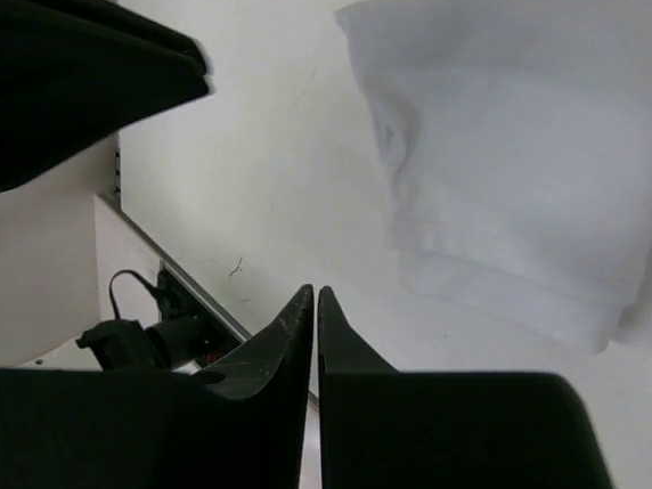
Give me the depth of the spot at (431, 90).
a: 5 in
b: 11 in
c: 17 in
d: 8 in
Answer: b
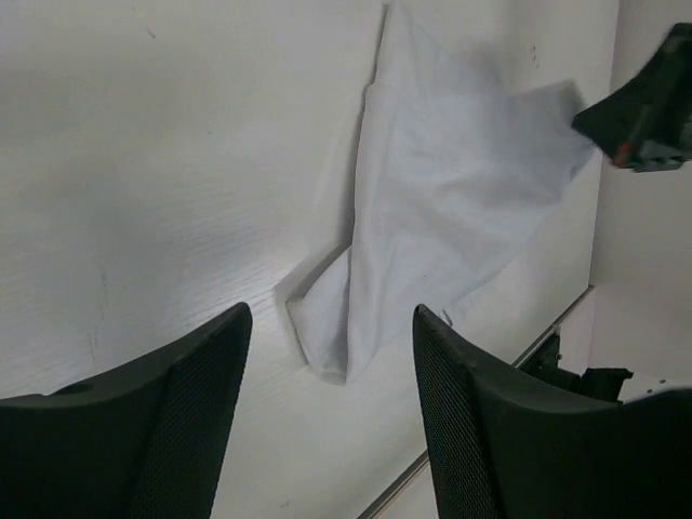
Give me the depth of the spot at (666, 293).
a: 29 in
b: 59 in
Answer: a
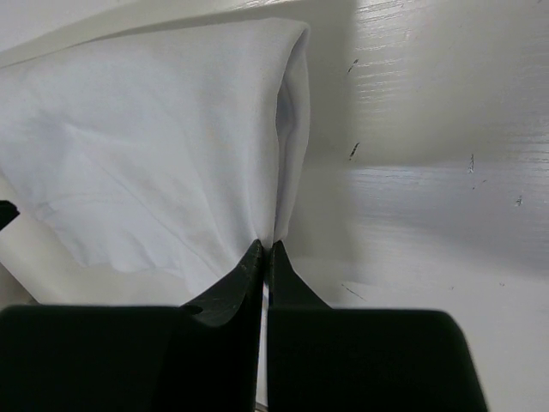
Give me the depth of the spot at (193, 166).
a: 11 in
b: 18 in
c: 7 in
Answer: c
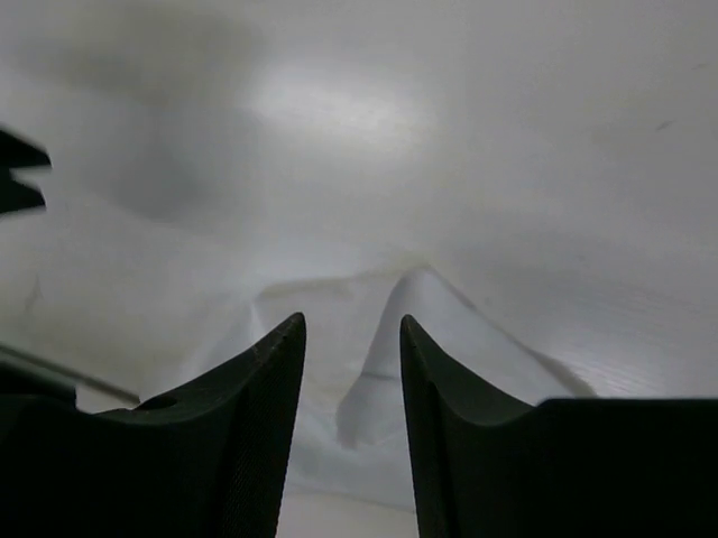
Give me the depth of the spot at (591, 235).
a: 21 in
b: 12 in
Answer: b
